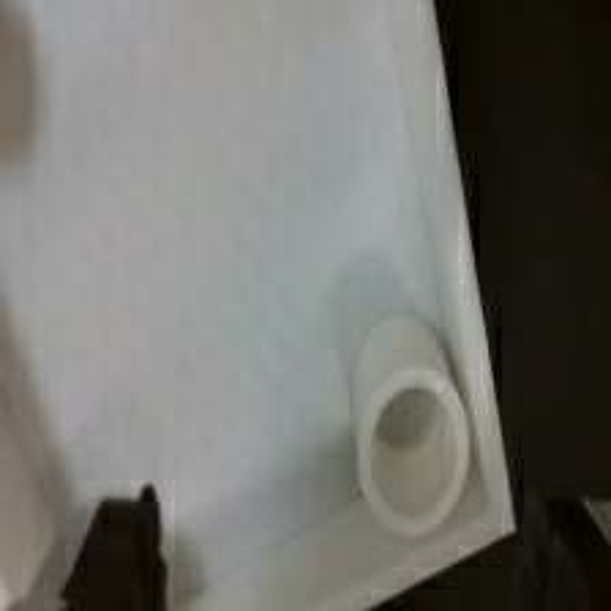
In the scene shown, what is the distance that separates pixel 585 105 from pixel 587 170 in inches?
0.49

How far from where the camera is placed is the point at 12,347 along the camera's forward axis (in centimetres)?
15.0

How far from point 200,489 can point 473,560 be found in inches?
4.25

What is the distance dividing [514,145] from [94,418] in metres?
0.154

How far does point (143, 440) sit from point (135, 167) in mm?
57

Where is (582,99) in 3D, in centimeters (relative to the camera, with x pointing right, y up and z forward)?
(8.7, 3.6, 13.8)

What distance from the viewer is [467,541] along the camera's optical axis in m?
0.131

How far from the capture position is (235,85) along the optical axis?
13.3cm

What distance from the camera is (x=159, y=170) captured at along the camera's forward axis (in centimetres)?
13.8

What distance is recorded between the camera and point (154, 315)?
14.8cm

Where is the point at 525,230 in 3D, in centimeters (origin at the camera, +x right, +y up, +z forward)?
(7.3, 1.3, 14.6)

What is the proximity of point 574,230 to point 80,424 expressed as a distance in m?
0.177

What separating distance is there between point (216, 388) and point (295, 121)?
0.197ft

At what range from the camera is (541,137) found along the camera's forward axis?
14.0 cm

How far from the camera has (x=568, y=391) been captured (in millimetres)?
158

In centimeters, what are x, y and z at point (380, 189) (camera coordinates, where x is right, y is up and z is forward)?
(2.3, 2.0, 13.8)

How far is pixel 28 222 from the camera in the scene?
5.58 inches

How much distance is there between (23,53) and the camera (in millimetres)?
132
